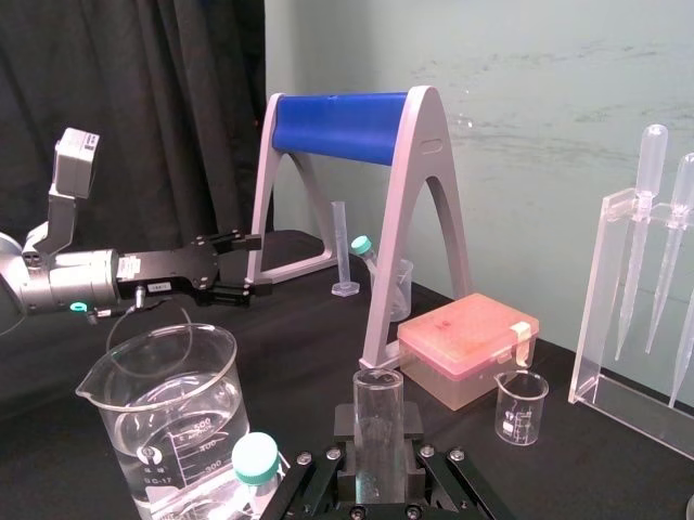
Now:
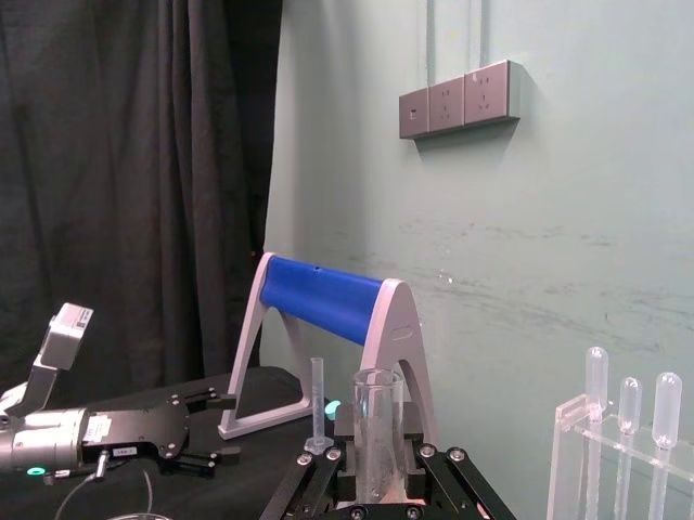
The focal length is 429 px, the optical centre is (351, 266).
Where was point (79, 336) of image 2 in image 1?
[89, 160]
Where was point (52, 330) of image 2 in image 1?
[60, 154]
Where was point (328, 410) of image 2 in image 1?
[354, 245]
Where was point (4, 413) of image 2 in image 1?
[34, 249]
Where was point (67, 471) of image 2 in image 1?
[108, 311]
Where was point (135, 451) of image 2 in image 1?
[169, 286]
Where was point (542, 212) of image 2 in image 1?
[579, 27]
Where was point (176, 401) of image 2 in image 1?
[201, 242]
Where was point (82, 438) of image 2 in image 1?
[116, 275]
